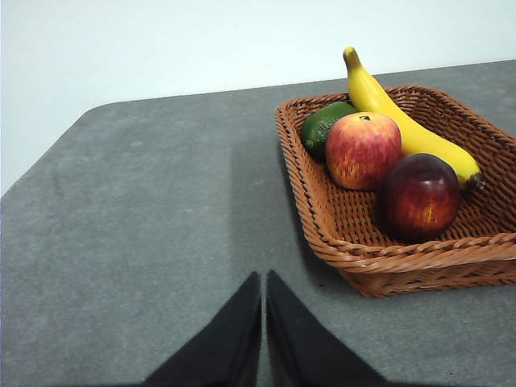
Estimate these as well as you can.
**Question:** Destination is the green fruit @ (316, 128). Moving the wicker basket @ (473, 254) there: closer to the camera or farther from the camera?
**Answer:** farther

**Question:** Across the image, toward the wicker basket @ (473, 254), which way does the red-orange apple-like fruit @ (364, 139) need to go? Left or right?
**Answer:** right

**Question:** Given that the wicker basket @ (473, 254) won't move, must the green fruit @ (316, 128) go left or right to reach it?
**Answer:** right

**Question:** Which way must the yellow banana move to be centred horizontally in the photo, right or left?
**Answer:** left

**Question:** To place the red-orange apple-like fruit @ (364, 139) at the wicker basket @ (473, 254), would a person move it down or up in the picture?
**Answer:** down

